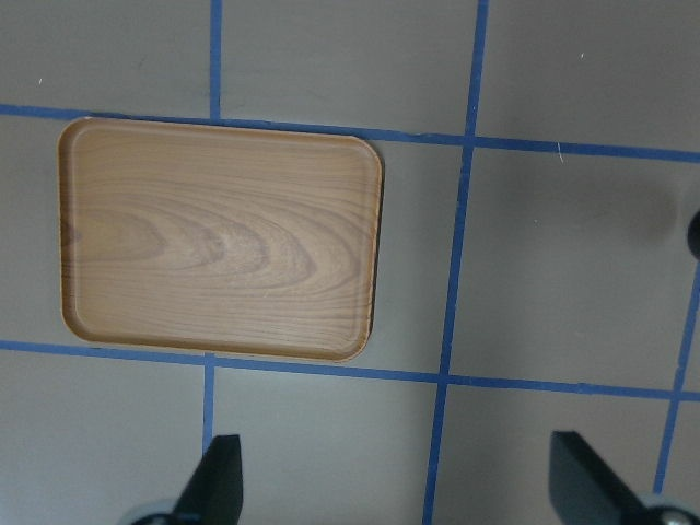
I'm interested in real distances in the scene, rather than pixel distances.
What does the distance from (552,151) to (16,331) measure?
0.571 m

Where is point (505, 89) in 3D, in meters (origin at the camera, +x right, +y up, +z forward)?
(0.142, 0.162, 0.475)

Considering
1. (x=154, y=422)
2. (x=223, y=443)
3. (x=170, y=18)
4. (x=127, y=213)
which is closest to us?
(x=223, y=443)

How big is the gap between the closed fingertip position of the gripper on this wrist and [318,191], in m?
0.359

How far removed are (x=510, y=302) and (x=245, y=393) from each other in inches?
11.40

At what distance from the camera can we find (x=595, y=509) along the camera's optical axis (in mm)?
119

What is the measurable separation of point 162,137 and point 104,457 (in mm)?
350

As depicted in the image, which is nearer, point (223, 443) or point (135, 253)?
point (223, 443)

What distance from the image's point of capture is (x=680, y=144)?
48.1 cm

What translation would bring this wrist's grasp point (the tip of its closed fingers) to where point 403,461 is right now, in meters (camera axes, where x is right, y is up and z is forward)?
(0.040, -0.156, 0.383)

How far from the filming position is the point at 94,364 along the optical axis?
529 millimetres

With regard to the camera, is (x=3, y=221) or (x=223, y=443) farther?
(x=3, y=221)

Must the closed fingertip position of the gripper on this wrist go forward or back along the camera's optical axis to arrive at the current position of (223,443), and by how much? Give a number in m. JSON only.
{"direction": "back", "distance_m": 0.021}

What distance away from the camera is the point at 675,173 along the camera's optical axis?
486 mm

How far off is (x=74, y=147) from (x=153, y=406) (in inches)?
10.83

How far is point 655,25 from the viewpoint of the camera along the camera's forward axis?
46.2 cm

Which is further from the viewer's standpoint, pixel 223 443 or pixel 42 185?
pixel 42 185

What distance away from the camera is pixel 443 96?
18.78 inches

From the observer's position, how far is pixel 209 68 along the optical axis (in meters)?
0.476

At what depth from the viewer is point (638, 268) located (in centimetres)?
50.3

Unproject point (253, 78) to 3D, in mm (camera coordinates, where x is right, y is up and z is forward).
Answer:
(-96, 173, 477)

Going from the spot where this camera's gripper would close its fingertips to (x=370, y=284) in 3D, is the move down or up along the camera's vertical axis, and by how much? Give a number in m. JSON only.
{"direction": "up", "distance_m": 0.035}

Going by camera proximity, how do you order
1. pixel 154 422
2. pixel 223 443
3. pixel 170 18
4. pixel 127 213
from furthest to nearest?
1. pixel 154 422
2. pixel 127 213
3. pixel 170 18
4. pixel 223 443

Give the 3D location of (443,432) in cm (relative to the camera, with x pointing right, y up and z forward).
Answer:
(9.4, -18.2, 53.7)

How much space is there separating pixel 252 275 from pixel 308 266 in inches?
2.29

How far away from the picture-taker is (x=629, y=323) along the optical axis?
513 millimetres

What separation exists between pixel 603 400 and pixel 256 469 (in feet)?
1.231
